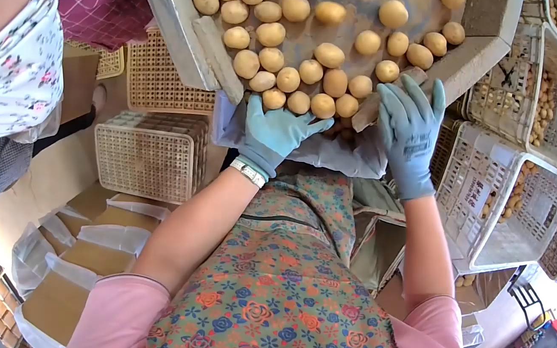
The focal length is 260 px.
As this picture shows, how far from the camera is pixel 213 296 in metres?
0.25

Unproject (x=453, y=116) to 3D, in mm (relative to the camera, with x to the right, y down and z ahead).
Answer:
(601, -198, 737)

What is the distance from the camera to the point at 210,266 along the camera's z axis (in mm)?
310

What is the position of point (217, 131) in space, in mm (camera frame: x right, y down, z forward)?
(-144, -102, 606)

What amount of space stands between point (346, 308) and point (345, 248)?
30.4 cm

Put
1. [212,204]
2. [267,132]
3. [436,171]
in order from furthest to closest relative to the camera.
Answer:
[436,171]
[267,132]
[212,204]

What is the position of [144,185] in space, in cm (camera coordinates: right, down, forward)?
(-63.3, 5.3, 112.8)

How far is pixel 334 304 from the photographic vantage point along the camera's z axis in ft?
0.89

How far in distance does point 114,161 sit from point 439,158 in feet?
4.50

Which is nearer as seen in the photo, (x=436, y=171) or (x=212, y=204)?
(x=212, y=204)

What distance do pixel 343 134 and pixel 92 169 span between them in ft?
4.86

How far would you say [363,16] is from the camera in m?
0.38

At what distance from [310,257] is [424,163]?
226 mm

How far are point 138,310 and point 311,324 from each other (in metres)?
0.19

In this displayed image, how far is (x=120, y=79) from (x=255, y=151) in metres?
1.17

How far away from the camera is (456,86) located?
0.33 meters

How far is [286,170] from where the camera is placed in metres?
0.79

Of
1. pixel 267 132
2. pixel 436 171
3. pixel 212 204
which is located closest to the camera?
pixel 212 204

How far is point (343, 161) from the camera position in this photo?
0.64 metres

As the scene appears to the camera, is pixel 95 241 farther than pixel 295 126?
Yes

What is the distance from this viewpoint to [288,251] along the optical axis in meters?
0.37

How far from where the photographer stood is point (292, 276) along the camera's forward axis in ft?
1.00
